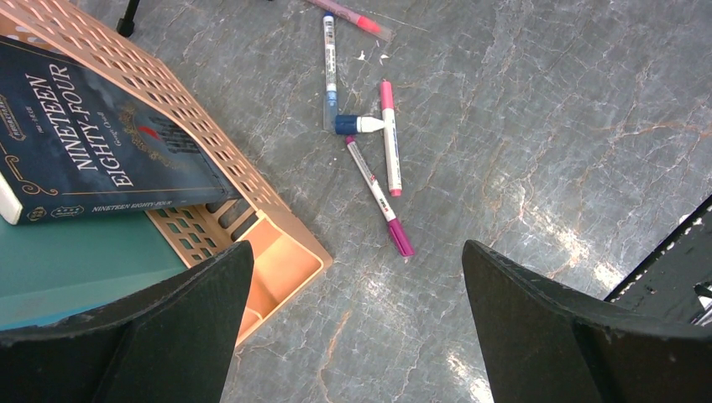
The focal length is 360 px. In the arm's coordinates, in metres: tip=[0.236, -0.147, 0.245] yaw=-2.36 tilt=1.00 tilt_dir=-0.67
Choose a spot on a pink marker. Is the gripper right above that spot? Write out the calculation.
Pink marker: at (386, 90)
Where the gripper would land: (399, 244)
Offset right in the image: about -0.011 m
Offset up in the image: about 0.163 m
Image right, in the arm's axes = (cos(yaw), sin(yaw)) = (cos(-2.36), sin(-2.36)) = (-0.710, -0.704)
Image up, in the arm's axes = (-sin(yaw), cos(yaw)) = (0.704, -0.710)
Move = offset right * image right + offset up * image up = -0.011 * (-0.710, -0.704) + 0.163 * (0.704, -0.710) = (0.123, -0.108) m
New position = tip + move = (0.236, -0.147) + (0.123, -0.108) = (0.359, -0.255) m
Length of the move = sqrt(0.123^2 + (-0.108)^2) = 0.164 m
Lined up (within 0.02 m)? 0.164 >= 0.02, so no
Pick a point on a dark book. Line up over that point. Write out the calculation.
Dark book: at (100, 157)
Where the gripper would land: (399, 244)
Offset right in the image: about -0.215 m
Offset up in the image: about 0.066 m
Image right, in the arm's axes = (cos(yaw), sin(yaw)) = (cos(-2.36), sin(-2.36)) = (-0.710, -0.704)
Image up, in the arm's axes = (-sin(yaw), cos(yaw)) = (0.704, -0.710)
Move = offset right * image right + offset up * image up = -0.215 * (-0.710, -0.704) + 0.066 * (0.704, -0.710) = (0.199, 0.104) m
New position = tip + move = (0.236, -0.147) + (0.199, 0.104) = (0.435, -0.043) m
Length of the move = sqrt(0.199^2 + 0.104^2) = 0.225 m
Lined up to begin with (within 0.02 m)? 0.225 >= 0.02, so no
